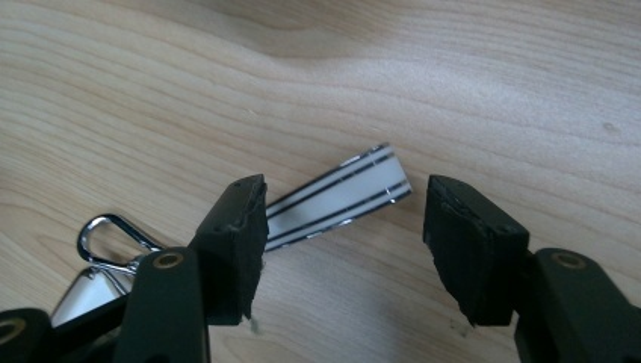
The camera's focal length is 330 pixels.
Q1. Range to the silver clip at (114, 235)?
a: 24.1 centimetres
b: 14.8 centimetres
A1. b

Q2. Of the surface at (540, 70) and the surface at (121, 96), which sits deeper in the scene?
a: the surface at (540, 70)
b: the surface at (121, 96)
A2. b

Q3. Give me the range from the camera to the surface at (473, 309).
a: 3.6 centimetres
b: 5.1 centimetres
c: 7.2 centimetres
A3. c

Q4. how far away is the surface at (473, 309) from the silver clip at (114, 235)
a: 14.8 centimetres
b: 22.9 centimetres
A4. a

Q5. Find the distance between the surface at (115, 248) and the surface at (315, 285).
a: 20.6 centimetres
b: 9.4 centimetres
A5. b

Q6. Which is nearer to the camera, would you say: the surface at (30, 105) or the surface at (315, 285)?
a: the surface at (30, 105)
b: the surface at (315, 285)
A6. b

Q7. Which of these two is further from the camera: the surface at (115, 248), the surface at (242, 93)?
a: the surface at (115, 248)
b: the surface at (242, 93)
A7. a

